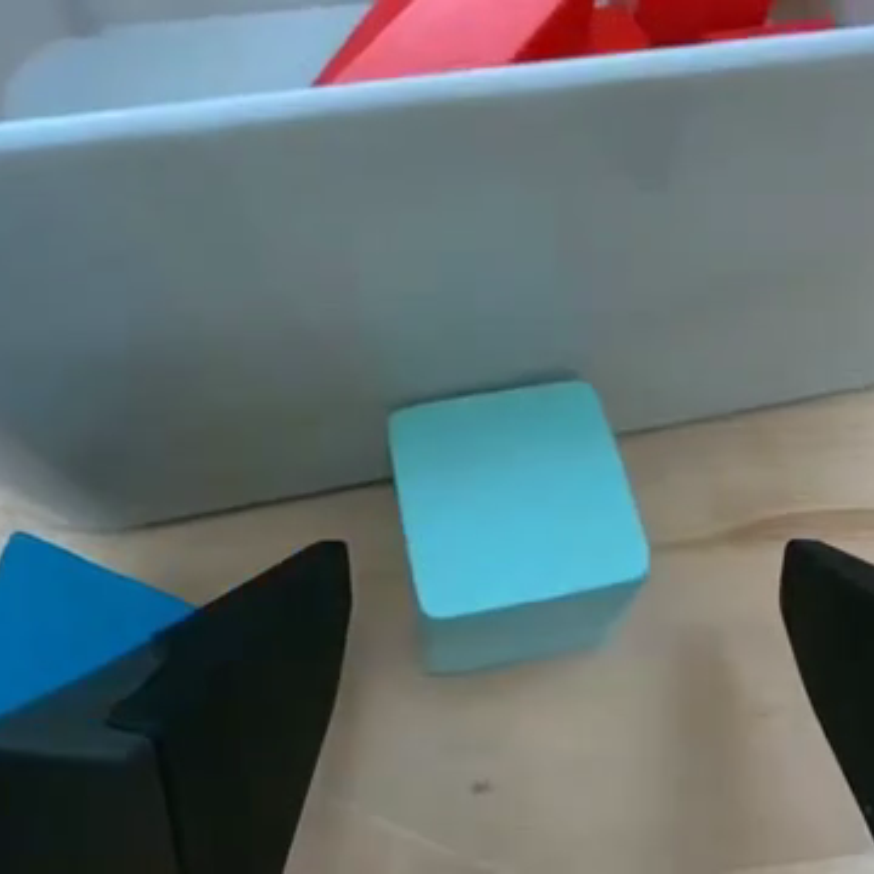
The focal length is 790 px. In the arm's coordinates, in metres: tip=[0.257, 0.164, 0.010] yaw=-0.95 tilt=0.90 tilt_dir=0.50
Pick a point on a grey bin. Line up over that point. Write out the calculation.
Grey bin: pixel (430, 270)
Where the gripper would land: (555, 581)
Error right in the image ≈ -0.021 m
Error up in the image ≈ 0.020 m
Image right, in the arm's axes = (cos(yaw), sin(yaw)) = (cos(-0.95), sin(-0.95)) = (0.582, -0.813)
Image up, in the arm's axes = (-sin(yaw), cos(yaw)) = (0.813, 0.582)
Move = error right × image right + error up × image up = -0.021 × (0.582, -0.813) + 0.020 × (0.813, 0.582) = (0.004, 0.029) m
Goal = tip + move = (0.257, 0.164) + (0.004, 0.029) = (0.261, 0.193) m
Distance to move = √(0.004² + 0.029²) = 0.029 m
Already lined up (within 0.02 m)? 0.029 ≥ 0.02, so no
